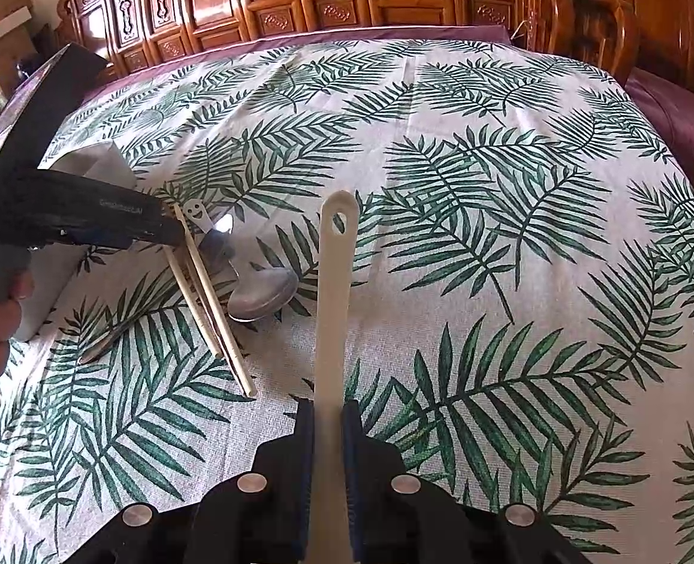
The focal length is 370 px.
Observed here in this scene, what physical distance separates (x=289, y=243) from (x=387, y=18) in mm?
1102

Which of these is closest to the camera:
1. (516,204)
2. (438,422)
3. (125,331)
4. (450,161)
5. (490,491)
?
(490,491)

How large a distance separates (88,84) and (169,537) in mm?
200

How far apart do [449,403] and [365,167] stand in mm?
187

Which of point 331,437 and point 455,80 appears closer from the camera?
point 331,437

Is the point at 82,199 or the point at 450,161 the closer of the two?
the point at 82,199

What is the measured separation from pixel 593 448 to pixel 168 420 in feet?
0.70

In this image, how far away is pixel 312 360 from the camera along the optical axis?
7.11 inches

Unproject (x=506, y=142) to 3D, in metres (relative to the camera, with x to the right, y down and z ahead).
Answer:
(0.136, -0.122, 0.280)

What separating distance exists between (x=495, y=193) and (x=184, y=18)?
1466 mm

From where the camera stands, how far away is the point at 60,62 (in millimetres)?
114

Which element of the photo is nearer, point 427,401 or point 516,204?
point 427,401

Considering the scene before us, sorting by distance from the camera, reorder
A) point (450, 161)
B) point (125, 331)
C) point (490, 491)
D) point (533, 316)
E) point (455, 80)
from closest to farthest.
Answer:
point (490, 491), point (533, 316), point (125, 331), point (450, 161), point (455, 80)

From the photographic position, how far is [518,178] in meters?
0.25

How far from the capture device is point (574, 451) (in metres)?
0.13

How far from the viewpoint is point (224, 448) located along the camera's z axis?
15.7 centimetres

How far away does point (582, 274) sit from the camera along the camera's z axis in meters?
0.19

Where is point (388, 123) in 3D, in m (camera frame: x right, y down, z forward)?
(0.038, -0.145, 0.315)

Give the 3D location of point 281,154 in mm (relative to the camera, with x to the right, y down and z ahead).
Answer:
(-54, -110, 302)

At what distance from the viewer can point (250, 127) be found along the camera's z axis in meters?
0.35

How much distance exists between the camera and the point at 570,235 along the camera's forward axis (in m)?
0.21

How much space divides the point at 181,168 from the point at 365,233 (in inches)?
8.23

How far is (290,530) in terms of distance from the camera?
0.06 m
